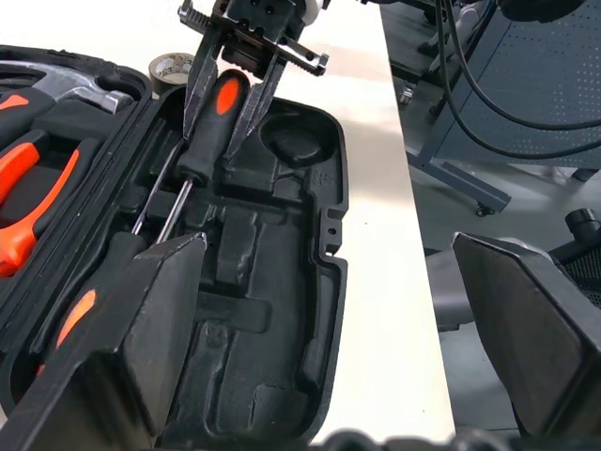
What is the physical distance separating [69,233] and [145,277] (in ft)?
0.503

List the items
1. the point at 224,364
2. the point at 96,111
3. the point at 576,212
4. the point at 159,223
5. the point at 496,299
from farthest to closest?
the point at 576,212 → the point at 96,111 → the point at 159,223 → the point at 224,364 → the point at 496,299

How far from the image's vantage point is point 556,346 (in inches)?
2.50

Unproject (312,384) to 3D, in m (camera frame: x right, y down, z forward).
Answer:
(0.006, 0.075, 0.176)

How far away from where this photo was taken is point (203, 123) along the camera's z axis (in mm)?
235

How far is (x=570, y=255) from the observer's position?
2.011ft

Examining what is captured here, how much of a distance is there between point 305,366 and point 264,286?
0.057m

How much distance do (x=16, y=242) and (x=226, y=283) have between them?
0.107 meters

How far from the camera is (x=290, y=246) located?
0.240m

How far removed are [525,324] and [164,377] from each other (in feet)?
0.234

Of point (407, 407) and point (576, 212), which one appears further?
point (576, 212)

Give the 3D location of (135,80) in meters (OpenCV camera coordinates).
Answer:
(-0.126, -0.114, 0.284)

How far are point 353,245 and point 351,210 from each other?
0.032m

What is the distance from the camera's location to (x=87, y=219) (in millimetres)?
201

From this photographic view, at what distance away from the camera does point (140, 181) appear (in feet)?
0.764

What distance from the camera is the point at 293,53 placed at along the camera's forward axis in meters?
0.228

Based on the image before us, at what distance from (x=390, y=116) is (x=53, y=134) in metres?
0.283

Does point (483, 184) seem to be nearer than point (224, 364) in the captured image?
No

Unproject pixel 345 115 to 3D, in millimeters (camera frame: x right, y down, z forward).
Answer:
(43, -106, 350)

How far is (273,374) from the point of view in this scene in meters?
0.188

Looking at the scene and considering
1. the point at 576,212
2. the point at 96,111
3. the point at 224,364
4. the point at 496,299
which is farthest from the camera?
the point at 576,212

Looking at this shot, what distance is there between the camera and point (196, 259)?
0.095m

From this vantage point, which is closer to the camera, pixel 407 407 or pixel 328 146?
pixel 407 407
